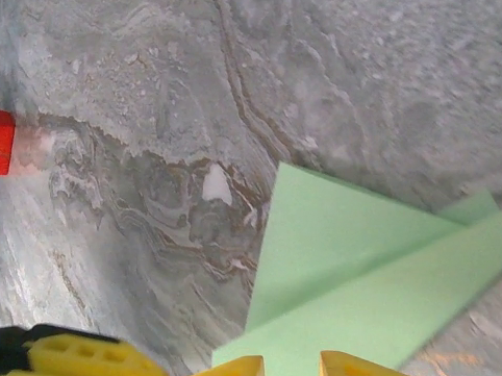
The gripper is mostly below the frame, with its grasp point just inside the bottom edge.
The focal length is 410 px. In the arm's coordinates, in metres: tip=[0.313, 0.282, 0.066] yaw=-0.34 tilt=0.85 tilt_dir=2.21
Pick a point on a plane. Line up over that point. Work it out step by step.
Plane: at (370, 271)
Going straight down, the gripper lands at: (392, 330)
Error right in the picture ~ -0.006 m
Error up in the picture ~ 0.018 m
Picture right, in the arm's axes = (cos(yaw), sin(yaw)) = (cos(-0.34), sin(-0.34)) = (0.943, -0.333)
Picture up, in the arm's axes = (-sin(yaw), cos(yaw)) = (0.333, 0.943)
Move = error right * picture right + error up * picture up = -0.006 * (0.943, -0.333) + 0.018 * (0.333, 0.943) = (0.000, 0.019) m
New position = tip + move = (0.313, 0.282) + (0.000, 0.019) = (0.313, 0.301) m
Length of the move = sqrt(0.000**2 + 0.019**2) = 0.019 m
Already lined up (within 0.02 m)? 0.019 < 0.02, so yes
